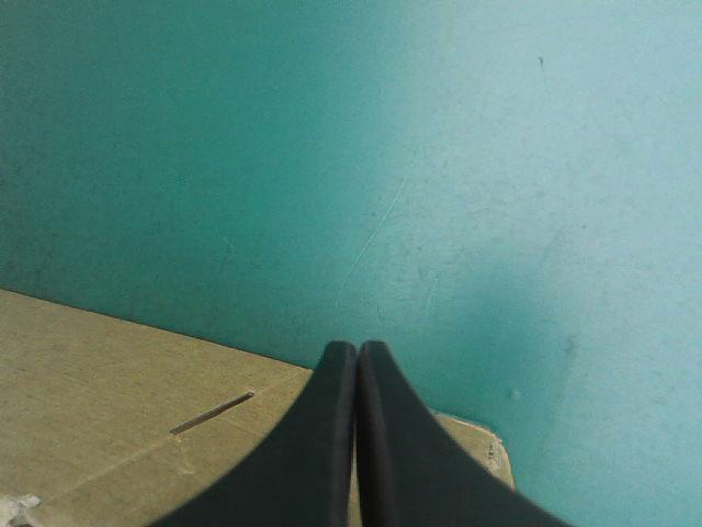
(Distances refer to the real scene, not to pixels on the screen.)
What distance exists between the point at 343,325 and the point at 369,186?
0.08 metres

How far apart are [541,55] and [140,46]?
9.47 inches

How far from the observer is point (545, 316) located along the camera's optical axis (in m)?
0.27

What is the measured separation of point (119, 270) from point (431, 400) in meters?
0.20

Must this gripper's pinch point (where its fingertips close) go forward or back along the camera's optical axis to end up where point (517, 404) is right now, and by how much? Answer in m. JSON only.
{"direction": "forward", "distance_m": 0.151}

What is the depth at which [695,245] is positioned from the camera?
0.839ft

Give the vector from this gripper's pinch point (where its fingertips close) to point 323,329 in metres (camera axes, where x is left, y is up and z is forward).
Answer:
(0.016, -0.019, 0.181)

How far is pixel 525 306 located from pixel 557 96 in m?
0.11

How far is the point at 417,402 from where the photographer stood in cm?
9.2

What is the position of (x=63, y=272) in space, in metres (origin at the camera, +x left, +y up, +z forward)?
(0.184, -0.022, 0.351)

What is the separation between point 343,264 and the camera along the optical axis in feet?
0.99

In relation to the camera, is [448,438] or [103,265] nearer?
[448,438]

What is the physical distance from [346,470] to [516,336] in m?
0.22

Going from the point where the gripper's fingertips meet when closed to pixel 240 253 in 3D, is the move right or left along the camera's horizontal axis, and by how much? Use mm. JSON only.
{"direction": "left", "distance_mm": 66}

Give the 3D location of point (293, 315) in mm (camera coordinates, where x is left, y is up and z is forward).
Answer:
(32, -44, 309)

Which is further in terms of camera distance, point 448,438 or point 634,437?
point 634,437

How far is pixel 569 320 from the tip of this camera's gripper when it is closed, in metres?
0.18

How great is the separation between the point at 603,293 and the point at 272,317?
0.17m

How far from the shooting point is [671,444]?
0.25 m

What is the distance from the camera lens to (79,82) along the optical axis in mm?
356

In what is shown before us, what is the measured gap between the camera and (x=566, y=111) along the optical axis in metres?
0.28

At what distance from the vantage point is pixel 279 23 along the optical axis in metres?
0.32

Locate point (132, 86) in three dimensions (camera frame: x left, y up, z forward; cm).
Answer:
(13.8, 9.6, 34.5)

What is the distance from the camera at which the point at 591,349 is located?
0.27m
